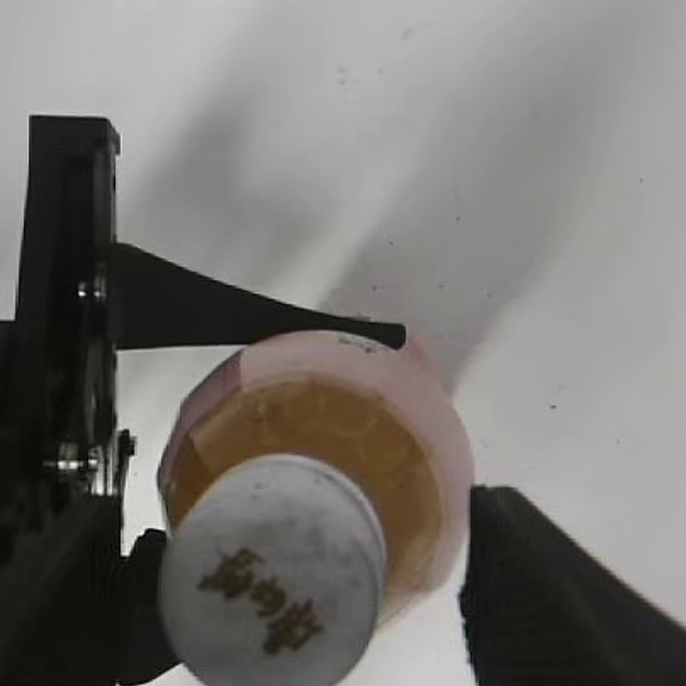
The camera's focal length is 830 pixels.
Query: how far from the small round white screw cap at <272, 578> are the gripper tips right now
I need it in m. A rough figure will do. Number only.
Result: 0.02
